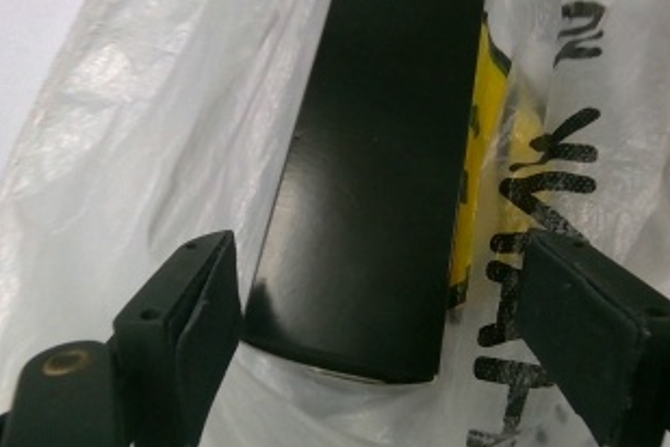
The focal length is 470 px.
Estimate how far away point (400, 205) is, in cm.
13.2
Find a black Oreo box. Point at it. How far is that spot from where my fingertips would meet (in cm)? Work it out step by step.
Where the fingertips would meet: at (374, 263), depth ≈ 11.4 cm
Black Oreo box: at (345, 313), depth ≈ 12.3 cm
Ahead = object depth - fingertip depth = 12.3 - 11.4 = 0.9 cm
Right of the fingertips ≈ -0.7 cm
Down from the fingertips ≈ 1.4 cm
Distance = sqrt(ahead^2 + right^2 + down^2) = sqrt(0.9^2 + (-0.7)^2 + 1.4^2) = 1.8 cm
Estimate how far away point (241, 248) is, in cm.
17.4
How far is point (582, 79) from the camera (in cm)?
14.6
